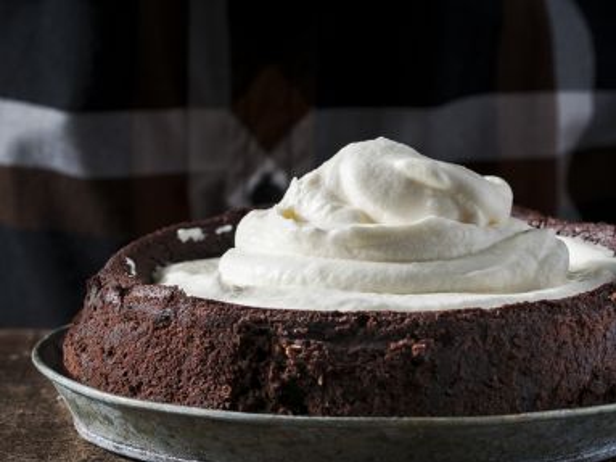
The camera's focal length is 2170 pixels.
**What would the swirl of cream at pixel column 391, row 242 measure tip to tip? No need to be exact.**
17 centimetres

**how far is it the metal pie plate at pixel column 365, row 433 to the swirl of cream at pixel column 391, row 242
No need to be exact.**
8 centimetres

